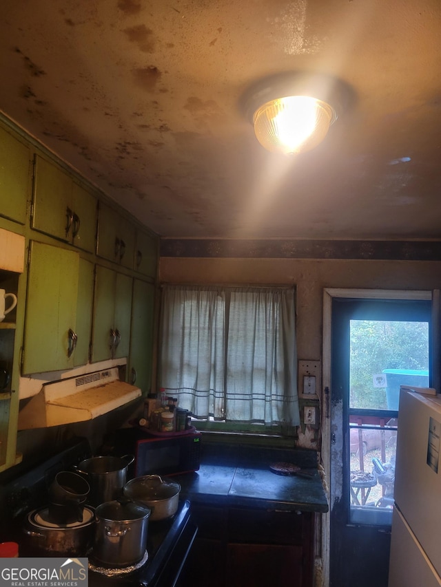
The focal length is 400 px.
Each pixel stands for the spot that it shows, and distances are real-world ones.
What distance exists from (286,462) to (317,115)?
2.48 m

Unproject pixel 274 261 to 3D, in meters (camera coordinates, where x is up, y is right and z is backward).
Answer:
(0.25, 0.42, -3.14)

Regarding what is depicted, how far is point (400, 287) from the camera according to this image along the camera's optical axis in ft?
9.80

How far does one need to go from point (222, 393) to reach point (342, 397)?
0.90 metres

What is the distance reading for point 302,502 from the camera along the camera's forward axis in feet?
7.68

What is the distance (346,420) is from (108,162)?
96.0 inches

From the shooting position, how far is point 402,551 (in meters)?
2.14

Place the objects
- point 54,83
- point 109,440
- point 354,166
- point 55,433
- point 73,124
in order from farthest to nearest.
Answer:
point 109,440, point 55,433, point 354,166, point 73,124, point 54,83

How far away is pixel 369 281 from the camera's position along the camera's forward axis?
302 centimetres

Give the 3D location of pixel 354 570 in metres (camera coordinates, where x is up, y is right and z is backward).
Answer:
(-1.98, 0.96, -2.88)

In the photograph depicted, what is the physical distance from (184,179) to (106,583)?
1.73 m

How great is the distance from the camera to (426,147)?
1519mm

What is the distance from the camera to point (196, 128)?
144 cm

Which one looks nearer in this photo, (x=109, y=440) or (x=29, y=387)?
(x=29, y=387)

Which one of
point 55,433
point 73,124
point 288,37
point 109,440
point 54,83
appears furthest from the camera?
point 109,440

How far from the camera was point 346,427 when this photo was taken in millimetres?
3023

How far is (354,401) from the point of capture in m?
3.04

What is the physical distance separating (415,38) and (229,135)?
0.67 m

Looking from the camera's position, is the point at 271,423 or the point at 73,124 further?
the point at 271,423

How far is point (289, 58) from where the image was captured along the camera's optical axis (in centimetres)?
104

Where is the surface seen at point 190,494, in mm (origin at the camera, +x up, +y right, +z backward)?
(-1204, -179, -2416)

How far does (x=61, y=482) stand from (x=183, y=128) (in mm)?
1631
